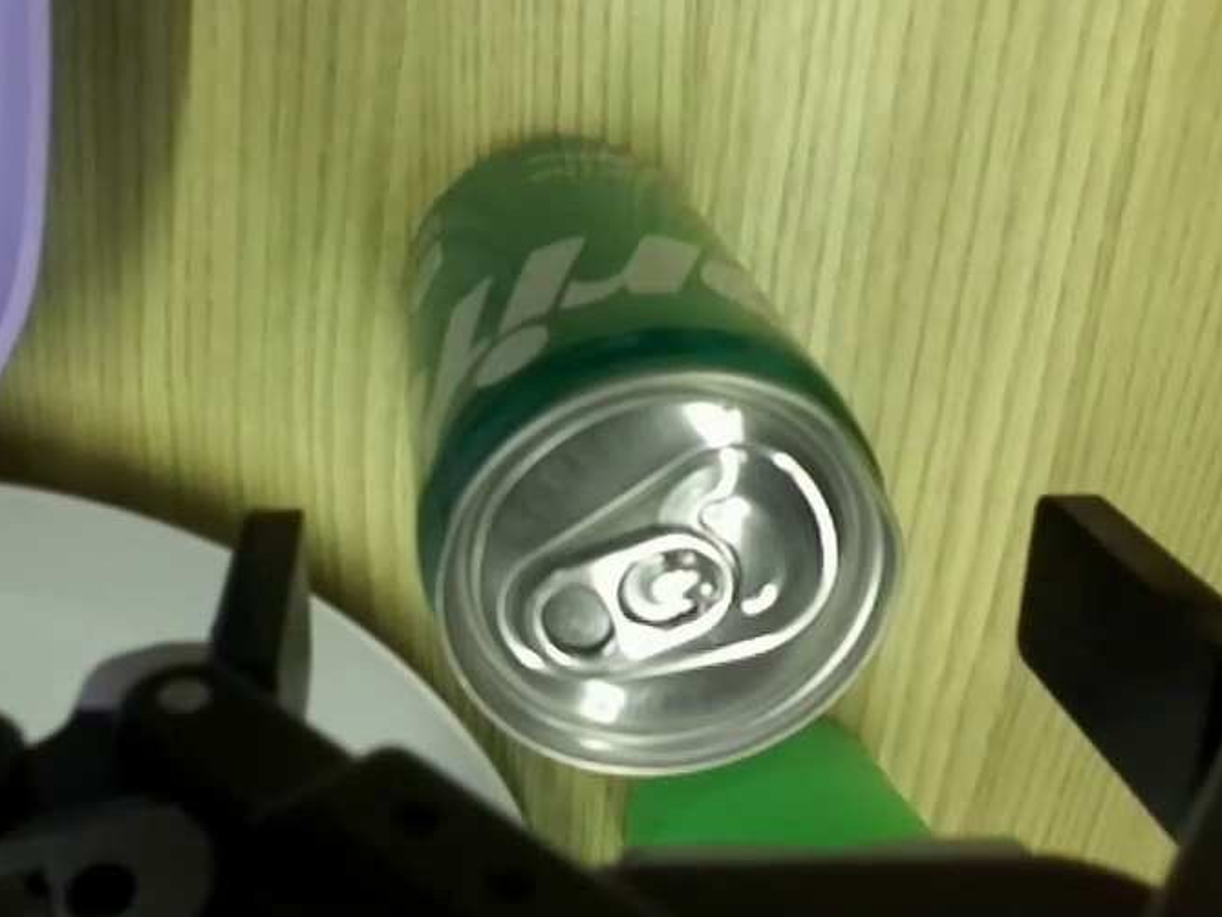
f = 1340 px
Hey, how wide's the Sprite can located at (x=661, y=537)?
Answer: I'd estimate 5.0 centimeters.
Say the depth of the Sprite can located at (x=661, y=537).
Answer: Around 14.9 centimeters.
